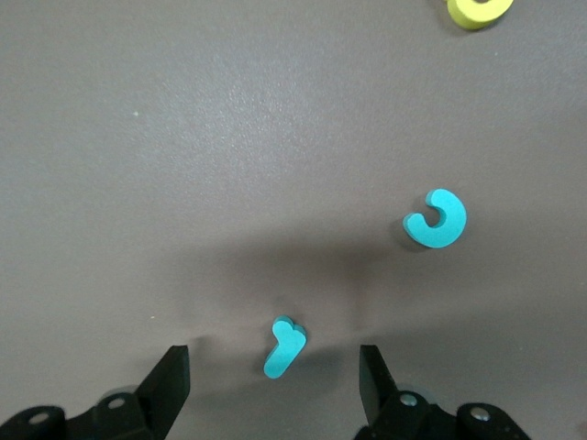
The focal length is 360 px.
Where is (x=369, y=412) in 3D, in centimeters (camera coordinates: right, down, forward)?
(2.7, 7.0, 13.1)

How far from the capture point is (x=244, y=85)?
15.4cm

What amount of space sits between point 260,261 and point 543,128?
136 mm

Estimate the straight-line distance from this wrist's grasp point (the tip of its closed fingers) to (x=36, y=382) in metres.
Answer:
0.114

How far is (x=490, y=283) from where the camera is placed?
0.522 feet

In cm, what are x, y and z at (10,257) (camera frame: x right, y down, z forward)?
(-13.2, 1.5, 16.2)

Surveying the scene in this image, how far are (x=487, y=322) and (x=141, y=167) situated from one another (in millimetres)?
171

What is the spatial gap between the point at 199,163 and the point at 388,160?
0.083 m

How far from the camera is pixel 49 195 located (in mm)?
159

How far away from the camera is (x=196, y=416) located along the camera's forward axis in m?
0.167

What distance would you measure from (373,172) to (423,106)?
35 millimetres

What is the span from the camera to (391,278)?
0.160 metres

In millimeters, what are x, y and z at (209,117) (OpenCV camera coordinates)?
(-38, -46, 155)

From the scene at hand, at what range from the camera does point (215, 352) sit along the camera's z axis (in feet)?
0.539

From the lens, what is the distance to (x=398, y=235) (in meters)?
0.158

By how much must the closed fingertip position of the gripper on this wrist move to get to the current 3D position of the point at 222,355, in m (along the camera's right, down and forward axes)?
(-0.024, -0.001, 0.000)

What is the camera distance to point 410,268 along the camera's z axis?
159mm

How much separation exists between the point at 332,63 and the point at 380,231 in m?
0.076

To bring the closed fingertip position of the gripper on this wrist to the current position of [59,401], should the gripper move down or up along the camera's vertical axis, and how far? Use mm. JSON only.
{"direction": "down", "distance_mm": 22}

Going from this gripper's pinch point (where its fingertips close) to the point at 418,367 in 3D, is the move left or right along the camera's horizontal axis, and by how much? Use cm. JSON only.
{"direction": "right", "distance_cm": 6.7}

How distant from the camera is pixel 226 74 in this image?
15.3 centimetres

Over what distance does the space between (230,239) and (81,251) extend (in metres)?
0.069
